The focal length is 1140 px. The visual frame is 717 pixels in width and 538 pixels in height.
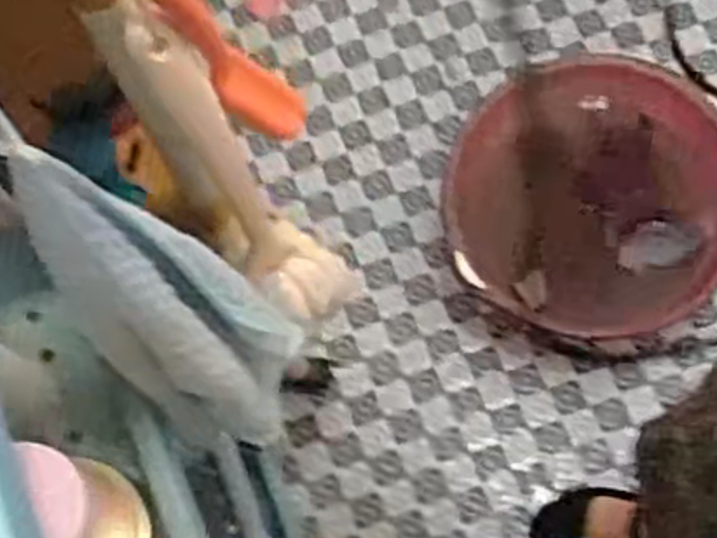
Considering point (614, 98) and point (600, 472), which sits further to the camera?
point (614, 98)

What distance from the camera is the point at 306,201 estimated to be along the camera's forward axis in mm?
1426

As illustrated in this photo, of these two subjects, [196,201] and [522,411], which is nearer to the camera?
[196,201]

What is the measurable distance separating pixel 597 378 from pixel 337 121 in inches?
18.36

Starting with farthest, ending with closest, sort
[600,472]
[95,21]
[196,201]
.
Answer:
[600,472]
[196,201]
[95,21]

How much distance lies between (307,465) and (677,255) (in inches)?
20.16

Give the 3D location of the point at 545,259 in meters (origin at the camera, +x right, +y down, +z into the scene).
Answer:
(0.227, -0.012, 1.372)

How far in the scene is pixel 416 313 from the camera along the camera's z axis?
4.482 feet

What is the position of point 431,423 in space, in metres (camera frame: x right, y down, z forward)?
(0.085, 0.179, 1.312)

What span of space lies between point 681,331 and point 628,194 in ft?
0.594

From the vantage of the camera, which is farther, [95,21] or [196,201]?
[196,201]

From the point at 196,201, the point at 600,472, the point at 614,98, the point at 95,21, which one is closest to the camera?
the point at 95,21

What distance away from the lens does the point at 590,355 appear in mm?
1309

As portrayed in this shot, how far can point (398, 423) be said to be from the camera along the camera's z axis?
4.312 ft

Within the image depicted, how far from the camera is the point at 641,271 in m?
1.365

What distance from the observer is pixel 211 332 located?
1.942ft

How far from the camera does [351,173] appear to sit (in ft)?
4.730

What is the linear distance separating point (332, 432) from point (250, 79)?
669 millimetres

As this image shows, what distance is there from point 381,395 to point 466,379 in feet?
0.335

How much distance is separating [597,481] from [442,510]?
0.178 metres

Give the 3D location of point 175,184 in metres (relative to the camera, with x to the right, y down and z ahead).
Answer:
(-0.137, -0.063, 0.866)

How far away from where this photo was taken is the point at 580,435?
1.281 meters

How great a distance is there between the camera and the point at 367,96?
1476 mm
